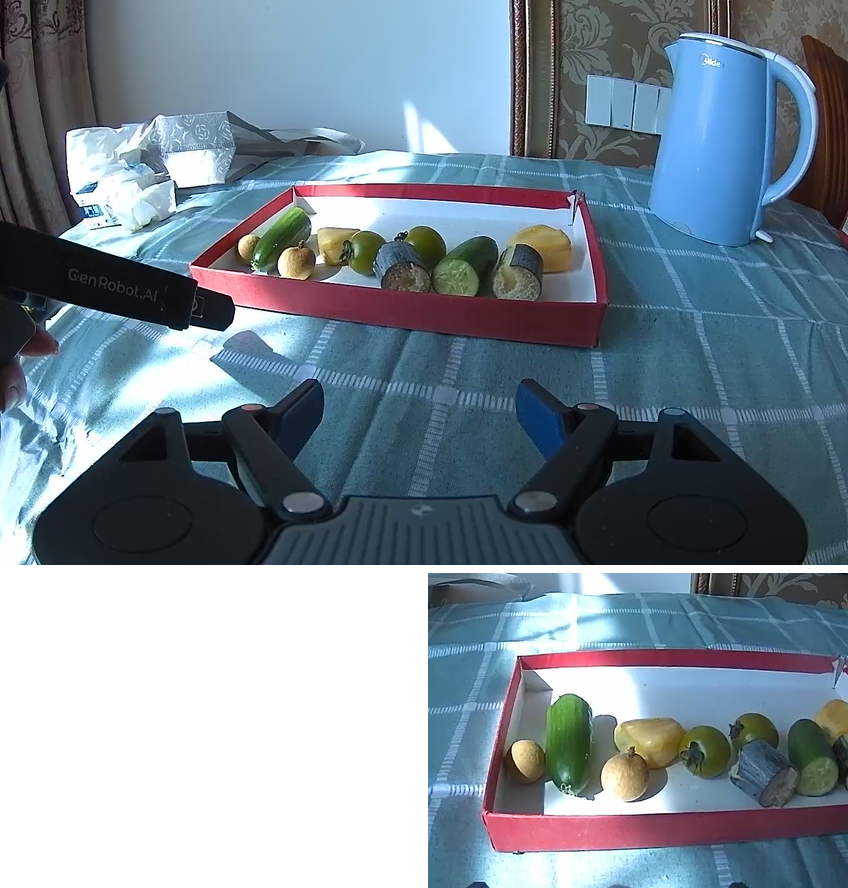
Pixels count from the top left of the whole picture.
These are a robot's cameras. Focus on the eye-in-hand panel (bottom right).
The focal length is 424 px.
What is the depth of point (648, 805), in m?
0.264
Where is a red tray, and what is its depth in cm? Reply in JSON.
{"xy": [713, 817], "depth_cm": 22.3}
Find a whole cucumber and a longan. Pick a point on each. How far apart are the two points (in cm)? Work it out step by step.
Whole cucumber: pixel (569, 743), depth ≈ 26.2 cm
Longan: pixel (525, 760), depth ≈ 26.2 cm
Gap in the image plane ≈ 3.0 cm
Depth gap = 26.2 - 26.2 = 0.0 cm
Straight-line distance = sqrt(gap in the image plane^2 + depth gap^2) = sqrt(3.0^2 + 0.0^2) = 3.0 cm
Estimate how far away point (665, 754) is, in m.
0.274
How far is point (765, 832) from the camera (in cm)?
23.8
